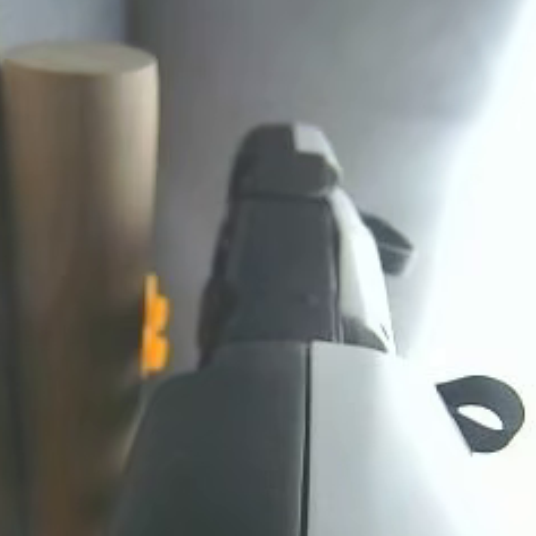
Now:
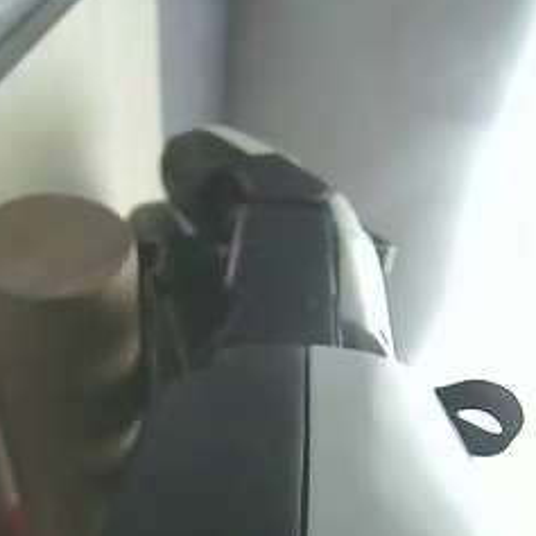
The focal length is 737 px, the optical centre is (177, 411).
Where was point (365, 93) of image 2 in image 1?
[311, 90]
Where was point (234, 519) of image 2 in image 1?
on the gripper
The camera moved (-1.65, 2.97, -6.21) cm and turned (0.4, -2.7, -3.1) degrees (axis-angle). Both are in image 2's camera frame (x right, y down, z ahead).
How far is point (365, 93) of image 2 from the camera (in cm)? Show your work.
In image 1: (311, 90)
Lens distortion: small
With the camera's turn undone = (311, 90) rotated by (-0.4, 2.7, 3.1) degrees = (364, 102)
Shift in y = 102 - 93 = 9 px, too small to triangulate
Depth by eye ≈ 26.7 cm
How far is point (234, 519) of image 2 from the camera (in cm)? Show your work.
In image 1: it moves with the camera, so can't triangulate
Depth by eye ≈ 6.5 cm
